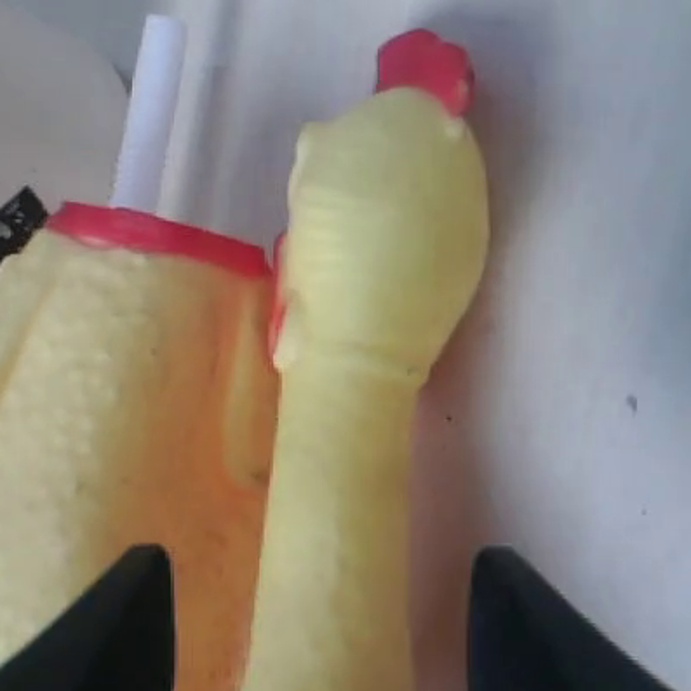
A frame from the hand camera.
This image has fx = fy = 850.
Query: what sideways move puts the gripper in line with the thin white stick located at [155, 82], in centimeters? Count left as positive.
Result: 4.3
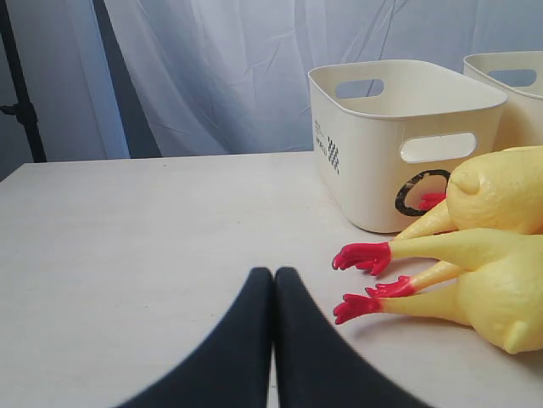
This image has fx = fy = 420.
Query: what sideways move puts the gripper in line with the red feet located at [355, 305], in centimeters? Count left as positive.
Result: -6.6
